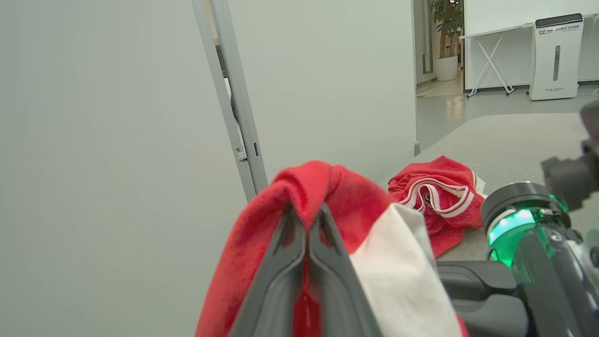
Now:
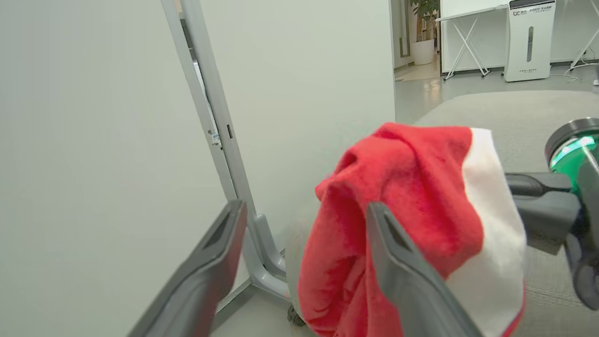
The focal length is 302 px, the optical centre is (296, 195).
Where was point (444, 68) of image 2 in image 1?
[467, 85]
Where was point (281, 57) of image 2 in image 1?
[306, 78]
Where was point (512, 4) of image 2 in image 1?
[538, 23]
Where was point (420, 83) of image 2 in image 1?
[443, 100]
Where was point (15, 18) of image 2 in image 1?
[71, 45]
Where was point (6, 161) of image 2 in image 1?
[56, 173]
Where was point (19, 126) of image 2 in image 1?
[70, 141]
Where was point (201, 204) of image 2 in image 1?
[226, 216]
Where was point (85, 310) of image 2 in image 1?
[116, 312]
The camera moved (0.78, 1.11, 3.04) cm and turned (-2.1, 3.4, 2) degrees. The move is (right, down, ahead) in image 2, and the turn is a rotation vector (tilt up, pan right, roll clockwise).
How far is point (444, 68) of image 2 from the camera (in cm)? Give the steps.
Match in image 1: (467, 85)
Lens distortion: small
Corrected for the turn = (467, 85) rotated by (2.1, -3.4, -2) degrees = (442, 70)
Shift in x = 442 - 444 = -2 px, too small to triangulate
Estimated depth ≈ 365.6 cm
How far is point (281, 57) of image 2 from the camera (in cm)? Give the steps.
Match in image 1: (306, 78)
Lens distortion: small
Corrected for the turn = (306, 78) rotated by (2.1, -3.4, -2) degrees = (284, 65)
Shift in y = 65 - 57 = 8 px, too small to triangulate
Estimated depth ≈ 84.2 cm
